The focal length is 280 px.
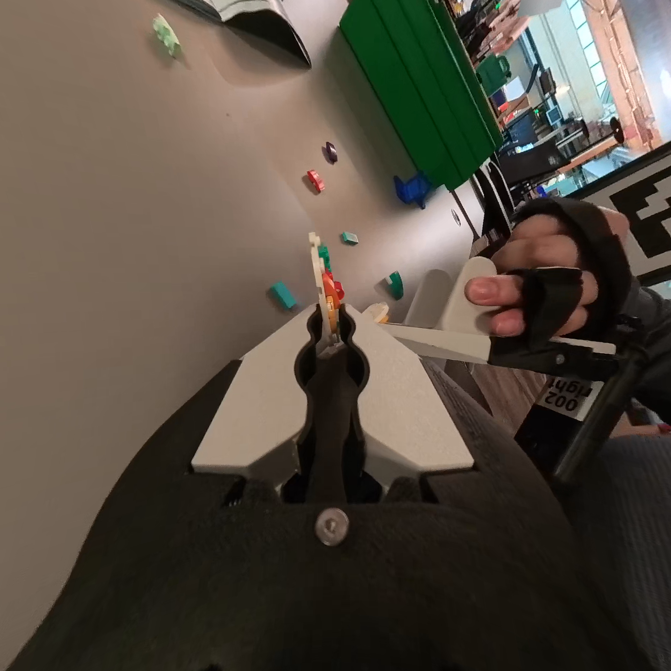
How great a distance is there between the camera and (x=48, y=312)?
0.303 feet

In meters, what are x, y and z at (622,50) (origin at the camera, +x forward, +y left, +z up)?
(4.044, -4.129, 4.094)

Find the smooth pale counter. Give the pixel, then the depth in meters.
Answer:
[127,217], 0.119 meters

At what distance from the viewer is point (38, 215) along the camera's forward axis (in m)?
0.10

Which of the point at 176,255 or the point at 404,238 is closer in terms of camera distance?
the point at 176,255

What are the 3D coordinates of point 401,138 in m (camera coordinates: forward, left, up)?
(0.439, -0.102, 0.307)

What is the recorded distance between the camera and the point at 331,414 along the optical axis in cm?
16.5

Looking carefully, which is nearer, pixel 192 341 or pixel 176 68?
pixel 192 341

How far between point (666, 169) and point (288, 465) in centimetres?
82.3

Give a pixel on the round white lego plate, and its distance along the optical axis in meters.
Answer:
(319, 287), 0.127 meters

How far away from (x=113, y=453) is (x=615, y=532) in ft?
0.90

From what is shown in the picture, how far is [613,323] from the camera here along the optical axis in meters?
0.18

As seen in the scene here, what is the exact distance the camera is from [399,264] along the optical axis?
0.969ft

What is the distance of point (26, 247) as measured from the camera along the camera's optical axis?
94 mm

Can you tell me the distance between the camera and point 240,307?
5.67 inches

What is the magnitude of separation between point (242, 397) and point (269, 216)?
5.43 inches

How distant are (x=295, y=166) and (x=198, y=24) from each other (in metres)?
0.10

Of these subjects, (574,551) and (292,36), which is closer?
(574,551)

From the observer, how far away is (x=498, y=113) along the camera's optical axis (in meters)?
3.67
